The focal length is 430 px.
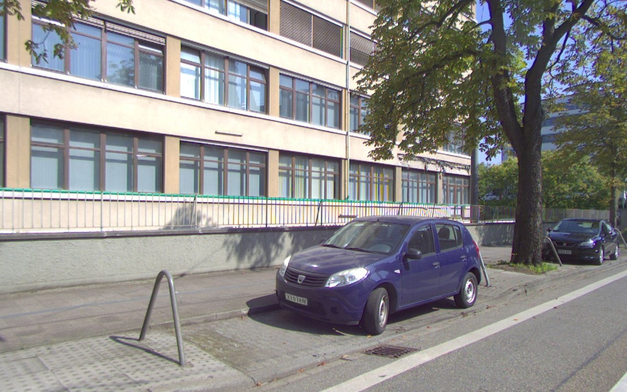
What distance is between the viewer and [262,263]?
34.0 ft

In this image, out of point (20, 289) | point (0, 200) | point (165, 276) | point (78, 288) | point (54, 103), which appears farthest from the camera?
point (54, 103)

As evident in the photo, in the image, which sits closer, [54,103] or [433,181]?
[54,103]

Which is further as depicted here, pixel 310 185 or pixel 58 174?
pixel 310 185

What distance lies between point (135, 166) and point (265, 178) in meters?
7.08

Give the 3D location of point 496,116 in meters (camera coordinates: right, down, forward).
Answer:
(5.70, -2.37, 14.05)

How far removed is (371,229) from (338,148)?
1963cm

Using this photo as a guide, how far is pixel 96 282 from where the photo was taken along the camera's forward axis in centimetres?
759

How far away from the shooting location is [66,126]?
1554 cm

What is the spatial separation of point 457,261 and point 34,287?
7.01m

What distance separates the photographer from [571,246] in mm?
14261

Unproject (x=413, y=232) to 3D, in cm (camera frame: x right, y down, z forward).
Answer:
(153, 55, 675)

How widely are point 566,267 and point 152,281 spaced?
10.4m

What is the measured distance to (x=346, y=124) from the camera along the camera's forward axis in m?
26.8

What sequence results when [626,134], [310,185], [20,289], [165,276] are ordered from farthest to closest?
[310,185] → [626,134] → [165,276] → [20,289]

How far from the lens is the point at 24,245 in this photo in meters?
6.76

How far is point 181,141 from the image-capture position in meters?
19.3

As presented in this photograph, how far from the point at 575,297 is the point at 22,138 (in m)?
16.6

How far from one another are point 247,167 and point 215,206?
2.85m

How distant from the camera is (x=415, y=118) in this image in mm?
14069

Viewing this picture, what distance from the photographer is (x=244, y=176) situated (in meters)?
21.8

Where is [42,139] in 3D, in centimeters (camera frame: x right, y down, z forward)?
(-995, -201, 1516)

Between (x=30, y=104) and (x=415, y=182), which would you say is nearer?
(x=30, y=104)
